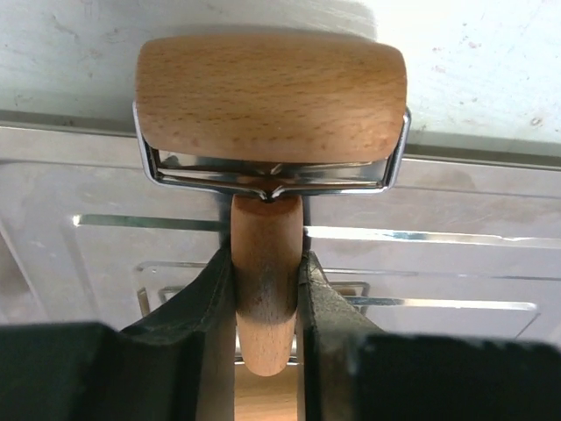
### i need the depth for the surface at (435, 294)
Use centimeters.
17.6 cm

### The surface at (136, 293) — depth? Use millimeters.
166 mm

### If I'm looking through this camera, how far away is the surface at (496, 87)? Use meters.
0.111 m

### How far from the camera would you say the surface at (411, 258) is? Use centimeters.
15.8 cm

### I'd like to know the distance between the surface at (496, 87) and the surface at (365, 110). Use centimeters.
5.5 cm

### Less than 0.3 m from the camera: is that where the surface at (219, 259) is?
yes

